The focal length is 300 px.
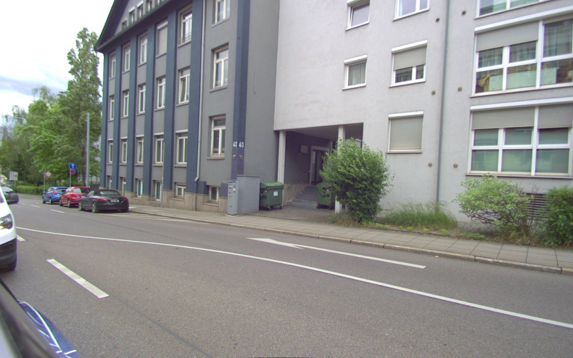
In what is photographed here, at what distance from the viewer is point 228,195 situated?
15.4 metres

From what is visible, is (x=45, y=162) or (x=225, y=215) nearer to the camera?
(x=225, y=215)

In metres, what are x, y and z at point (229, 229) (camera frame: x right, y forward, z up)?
(-1.97, 11.11, -1.86)

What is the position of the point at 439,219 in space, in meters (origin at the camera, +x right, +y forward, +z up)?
(5.15, 9.73, -1.30)

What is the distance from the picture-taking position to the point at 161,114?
2053cm

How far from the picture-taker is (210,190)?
1715 cm

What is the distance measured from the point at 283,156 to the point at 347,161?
683 centimetres

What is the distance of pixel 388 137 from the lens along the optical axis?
41.8ft

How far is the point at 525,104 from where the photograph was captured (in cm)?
968

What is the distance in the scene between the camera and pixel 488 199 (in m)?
8.27

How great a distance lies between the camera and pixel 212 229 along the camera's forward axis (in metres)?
10.9

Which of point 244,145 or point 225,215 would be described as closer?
point 225,215

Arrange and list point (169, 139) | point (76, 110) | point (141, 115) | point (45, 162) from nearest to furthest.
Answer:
point (169, 139) < point (141, 115) < point (76, 110) < point (45, 162)

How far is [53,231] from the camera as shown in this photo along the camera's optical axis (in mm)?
9422

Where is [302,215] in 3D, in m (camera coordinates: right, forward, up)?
(0.97, 14.04, -1.72)

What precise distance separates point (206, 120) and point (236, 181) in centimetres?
478

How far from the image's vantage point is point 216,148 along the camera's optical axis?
17180 millimetres

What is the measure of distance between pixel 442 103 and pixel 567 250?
20.2ft

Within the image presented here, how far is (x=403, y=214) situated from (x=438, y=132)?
3392mm

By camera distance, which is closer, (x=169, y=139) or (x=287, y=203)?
(x=287, y=203)

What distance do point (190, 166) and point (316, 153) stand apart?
8.47 metres

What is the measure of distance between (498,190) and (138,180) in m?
23.0

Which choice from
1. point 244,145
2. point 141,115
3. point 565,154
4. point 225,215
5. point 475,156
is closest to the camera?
point 565,154
